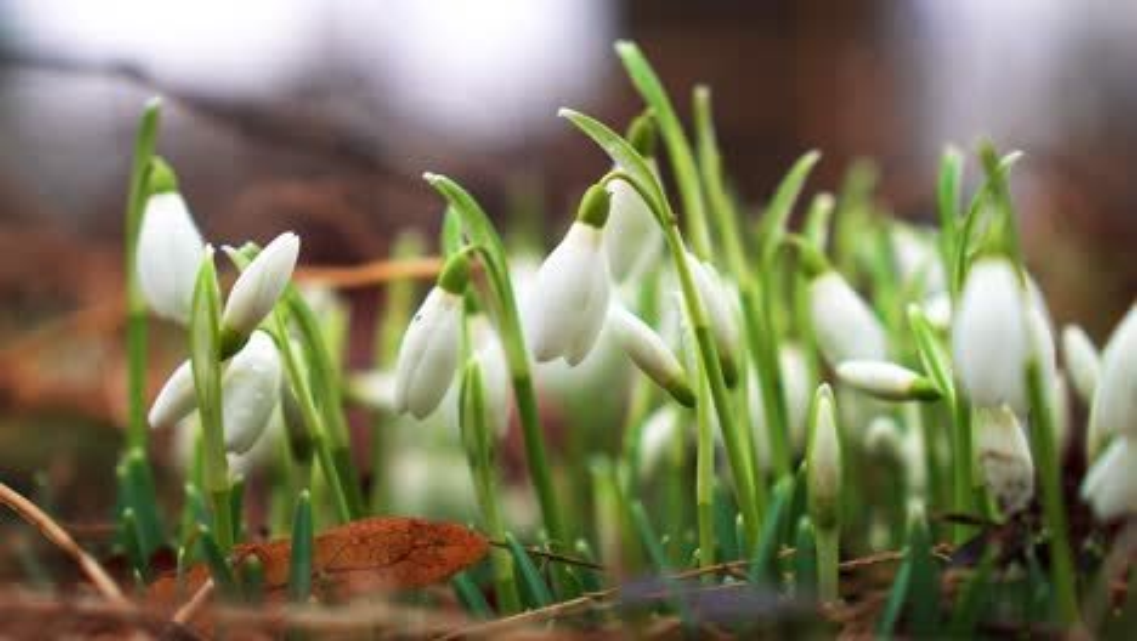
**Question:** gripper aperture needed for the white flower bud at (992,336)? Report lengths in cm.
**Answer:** 1.0 centimeters

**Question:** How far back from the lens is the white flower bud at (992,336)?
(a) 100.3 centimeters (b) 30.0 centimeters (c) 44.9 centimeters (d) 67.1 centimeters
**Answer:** (b) 30.0 centimeters

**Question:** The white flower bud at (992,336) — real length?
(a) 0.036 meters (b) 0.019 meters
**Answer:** (b) 0.019 meters

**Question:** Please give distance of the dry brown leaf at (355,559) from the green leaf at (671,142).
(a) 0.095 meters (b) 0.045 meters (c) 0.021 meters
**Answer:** (a) 0.095 meters

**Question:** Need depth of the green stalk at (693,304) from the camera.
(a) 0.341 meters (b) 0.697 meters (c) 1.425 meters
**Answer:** (a) 0.341 meters

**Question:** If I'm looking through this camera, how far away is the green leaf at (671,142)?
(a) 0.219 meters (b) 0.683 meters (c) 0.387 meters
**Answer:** (c) 0.387 meters

